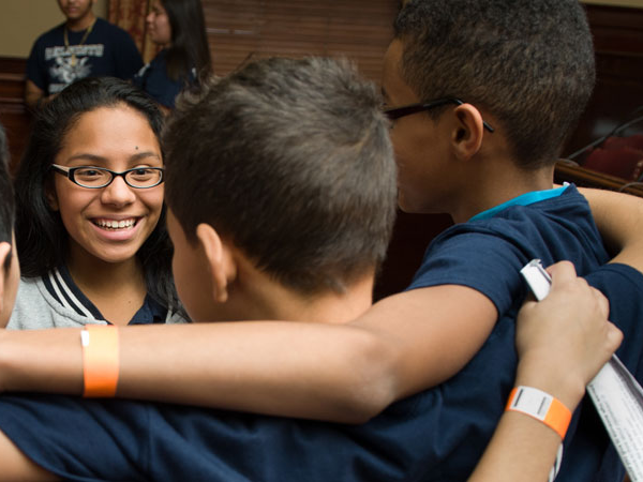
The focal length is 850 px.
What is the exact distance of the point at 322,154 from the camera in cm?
88

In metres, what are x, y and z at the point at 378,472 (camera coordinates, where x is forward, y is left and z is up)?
(0.84, -0.06, -0.23)

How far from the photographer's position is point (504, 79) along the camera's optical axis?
4.36 ft

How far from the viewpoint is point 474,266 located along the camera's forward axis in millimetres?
1022

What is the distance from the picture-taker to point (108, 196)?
5.14 ft

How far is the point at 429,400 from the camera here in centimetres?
90

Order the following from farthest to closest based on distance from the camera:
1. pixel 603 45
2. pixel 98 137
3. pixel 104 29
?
pixel 603 45 > pixel 104 29 > pixel 98 137

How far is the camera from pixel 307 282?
90cm

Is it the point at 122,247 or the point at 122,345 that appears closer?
the point at 122,345

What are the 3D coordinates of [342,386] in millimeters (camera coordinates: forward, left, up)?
(772, -18, -132)

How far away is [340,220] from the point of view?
0.89 meters

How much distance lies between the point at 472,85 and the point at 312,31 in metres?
5.85

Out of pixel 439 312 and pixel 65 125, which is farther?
pixel 65 125

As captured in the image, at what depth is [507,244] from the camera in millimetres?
1116

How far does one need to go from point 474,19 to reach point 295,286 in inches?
25.8

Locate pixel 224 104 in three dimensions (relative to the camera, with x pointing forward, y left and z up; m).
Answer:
(0.89, 0.10, 0.15)

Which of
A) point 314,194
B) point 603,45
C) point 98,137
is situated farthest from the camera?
point 603,45

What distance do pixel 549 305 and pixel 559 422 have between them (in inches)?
5.8

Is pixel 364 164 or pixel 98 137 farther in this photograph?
pixel 98 137

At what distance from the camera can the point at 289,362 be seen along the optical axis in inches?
30.1

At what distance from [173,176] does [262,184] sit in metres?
0.13

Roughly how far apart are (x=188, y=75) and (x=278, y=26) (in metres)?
2.84

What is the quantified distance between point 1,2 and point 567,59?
5.95 m
